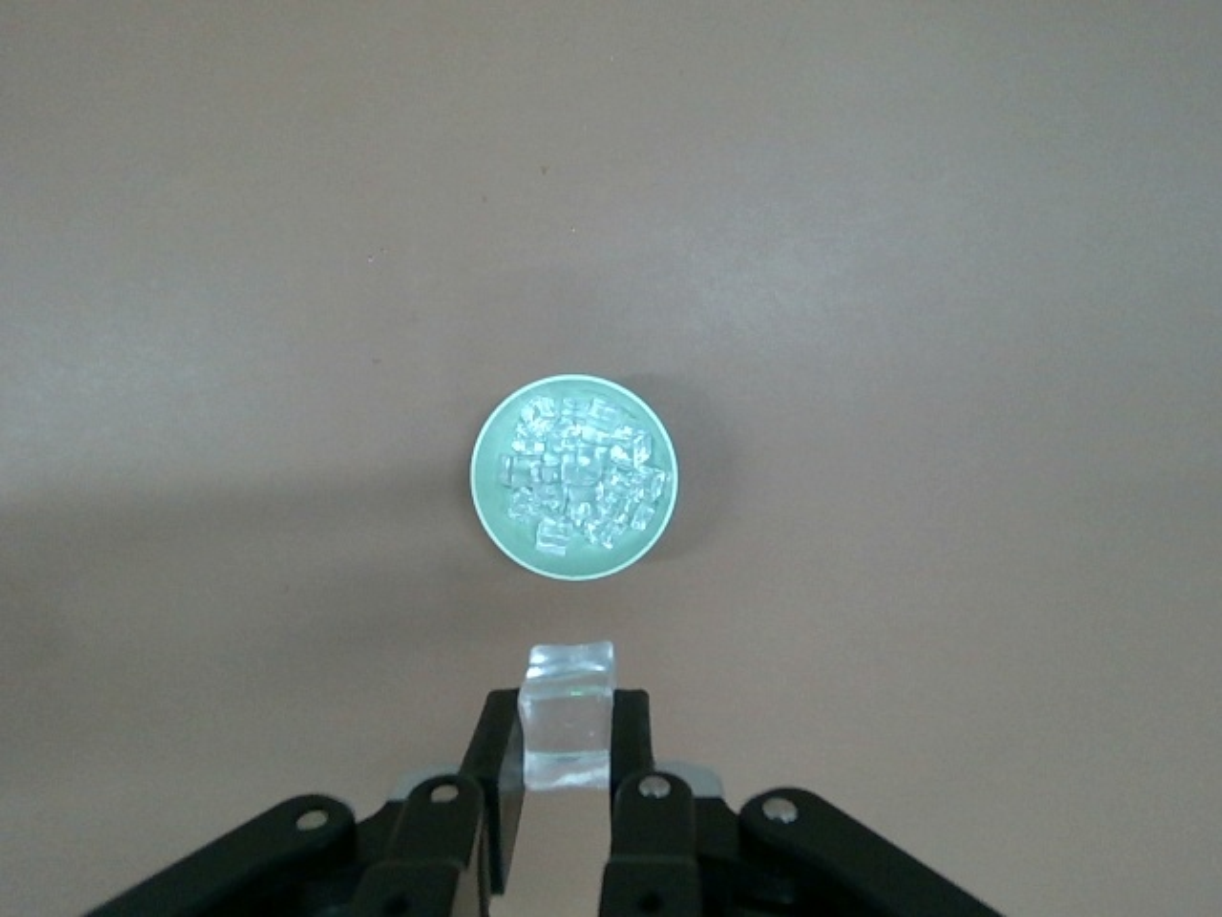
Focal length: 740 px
(1) is the pale green bowl thinner than 200 millimeters across
A) No
B) Yes
Solution: B
(2) Estimate how far the ice at (566,698) lies from the pale green bowl at (587,562) in the physical scene.
A) 360 millimeters
B) 109 millimeters
C) 655 millimeters
D) 198 millimeters
Solution: A
(3) To pick up the ice at (566,698), how wide is it across?
Solution: 18 millimeters.
(4) What's the camera depth reading for the pale green bowl?
A) 505 millimeters
B) 128 millimeters
C) 254 millimeters
D) 64 millimeters
Solution: A
